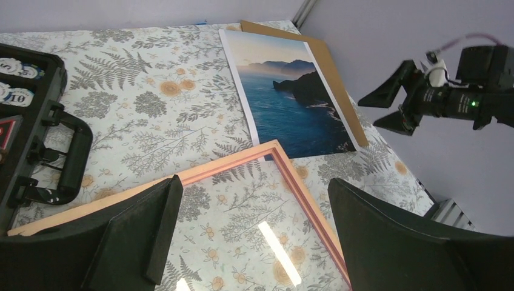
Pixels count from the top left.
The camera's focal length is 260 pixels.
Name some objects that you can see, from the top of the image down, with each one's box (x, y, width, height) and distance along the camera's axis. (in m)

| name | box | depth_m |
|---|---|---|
| brown cardboard sheet | [241, 21, 128, 126] | 0.835 |
| seascape photo print | [220, 30, 136, 128] | 0.664 |
| black tool case | [0, 44, 93, 192] | 0.333 |
| wooden picture frame | [7, 140, 343, 146] | 0.497 |

